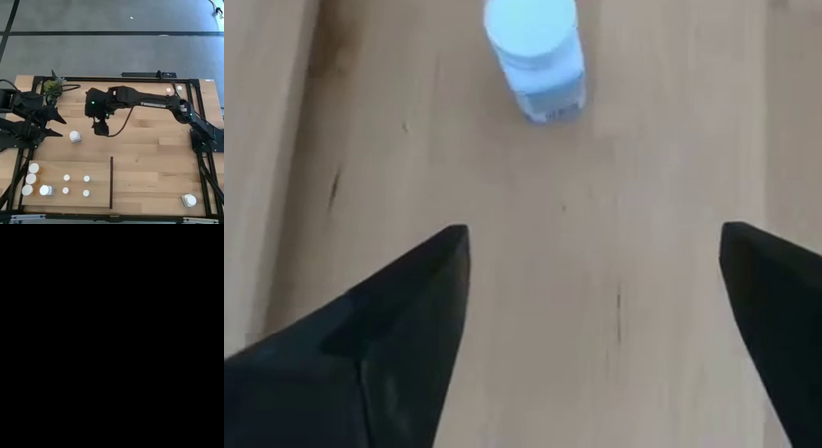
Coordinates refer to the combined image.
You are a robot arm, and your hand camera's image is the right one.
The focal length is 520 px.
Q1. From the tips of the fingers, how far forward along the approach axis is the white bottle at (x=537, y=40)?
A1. About 0.115 m along the axis.

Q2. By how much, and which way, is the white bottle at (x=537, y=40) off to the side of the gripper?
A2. 0.016 m to the left.

